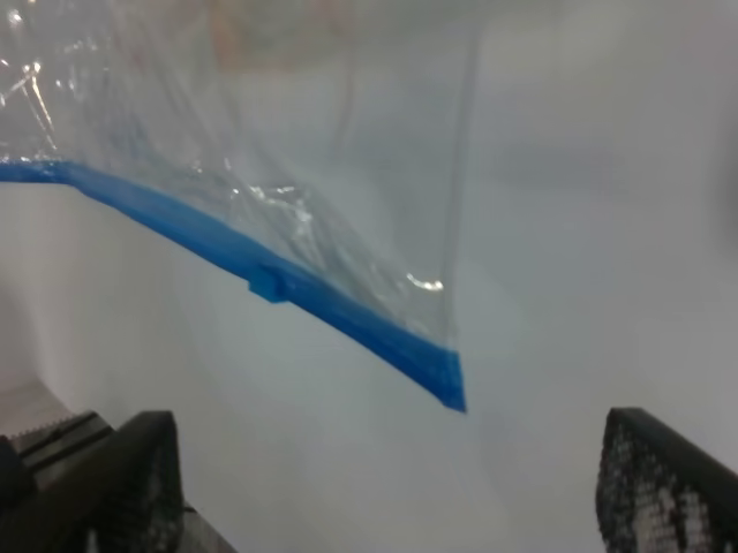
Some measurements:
Depth-wise, which is further back, pixel (232, 358) or pixel (618, 244)?
pixel (232, 358)
Depth-wise, which is further back, pixel (510, 354) or pixel (708, 256)?
pixel (510, 354)
Depth-wise, which is further back, pixel (642, 501) or pixel (429, 533)?
pixel (429, 533)
Estimate depth: pixel (671, 476). [millimetres] Roughly is fine.
103 mm
